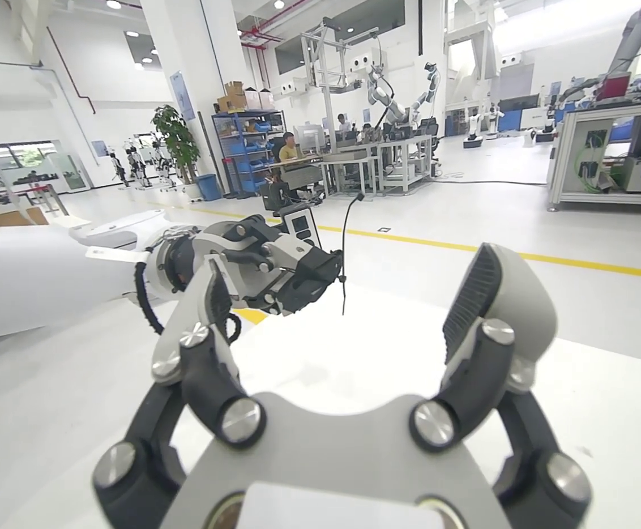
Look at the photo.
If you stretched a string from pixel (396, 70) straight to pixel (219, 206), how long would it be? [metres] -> 4.96 metres
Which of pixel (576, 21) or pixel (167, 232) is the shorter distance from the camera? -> pixel (167, 232)
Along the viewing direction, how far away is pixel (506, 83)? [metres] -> 5.10 metres
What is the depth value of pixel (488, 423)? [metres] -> 0.31 metres
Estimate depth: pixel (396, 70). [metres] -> 5.29 metres
